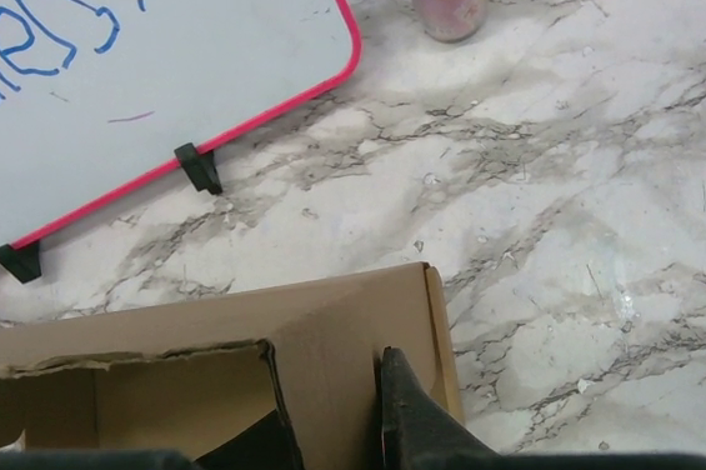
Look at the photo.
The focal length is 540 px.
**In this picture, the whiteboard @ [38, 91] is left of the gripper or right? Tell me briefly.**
From what I can see, left.

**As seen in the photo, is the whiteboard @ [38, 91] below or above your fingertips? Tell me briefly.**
The whiteboard @ [38, 91] appears above the fingertips in the photo.

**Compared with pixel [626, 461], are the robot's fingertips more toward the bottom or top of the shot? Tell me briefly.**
The robot's fingertips are closer to the top edge than pixel [626, 461].

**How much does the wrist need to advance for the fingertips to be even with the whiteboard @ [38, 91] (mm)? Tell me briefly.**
Roughly 222mm.

